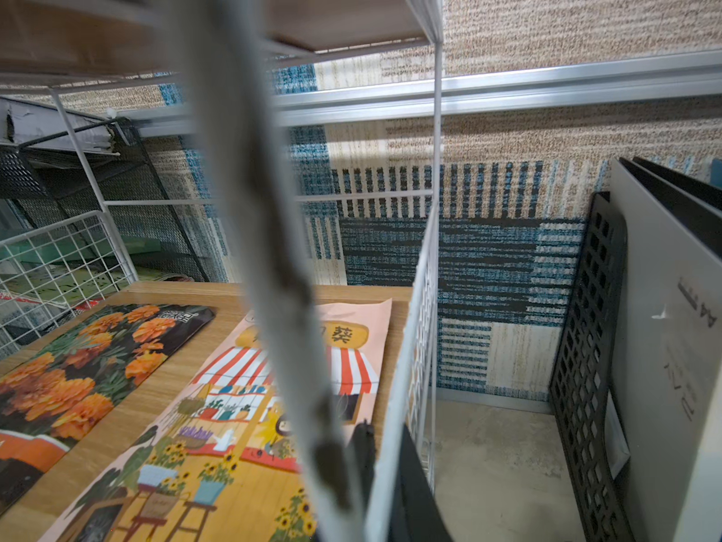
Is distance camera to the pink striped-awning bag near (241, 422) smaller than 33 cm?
Yes
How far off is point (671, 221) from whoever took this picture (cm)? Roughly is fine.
Roughly 17 cm.
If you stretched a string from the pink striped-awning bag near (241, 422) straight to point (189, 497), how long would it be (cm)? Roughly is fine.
Best guess: 3 cm.
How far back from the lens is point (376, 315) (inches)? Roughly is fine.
It's 8 in away.
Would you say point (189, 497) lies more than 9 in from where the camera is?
No
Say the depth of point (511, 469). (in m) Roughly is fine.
Depth: 0.36 m.
